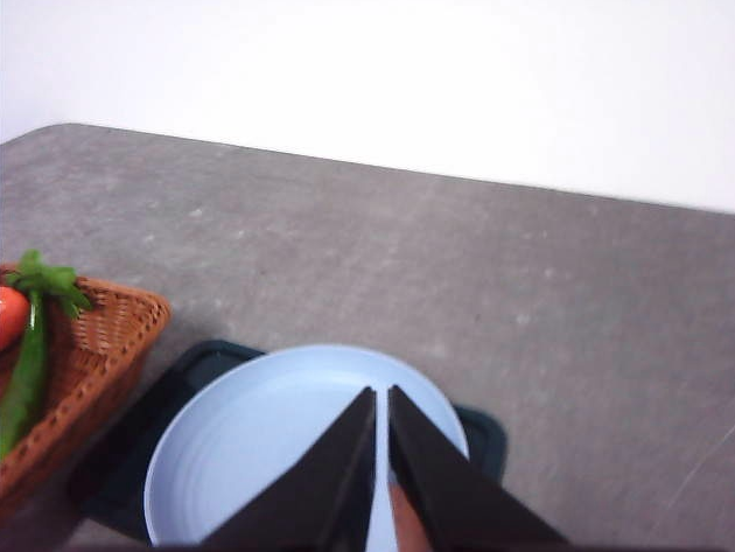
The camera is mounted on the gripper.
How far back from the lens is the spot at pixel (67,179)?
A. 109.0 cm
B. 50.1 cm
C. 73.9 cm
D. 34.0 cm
C
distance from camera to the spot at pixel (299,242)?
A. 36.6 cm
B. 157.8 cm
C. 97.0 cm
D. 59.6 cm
D
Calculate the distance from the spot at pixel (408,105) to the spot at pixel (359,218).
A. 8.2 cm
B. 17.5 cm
B
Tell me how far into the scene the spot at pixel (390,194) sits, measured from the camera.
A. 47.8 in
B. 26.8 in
B
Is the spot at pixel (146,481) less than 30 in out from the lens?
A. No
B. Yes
B
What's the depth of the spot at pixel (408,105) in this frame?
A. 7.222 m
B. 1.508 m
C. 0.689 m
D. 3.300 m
C
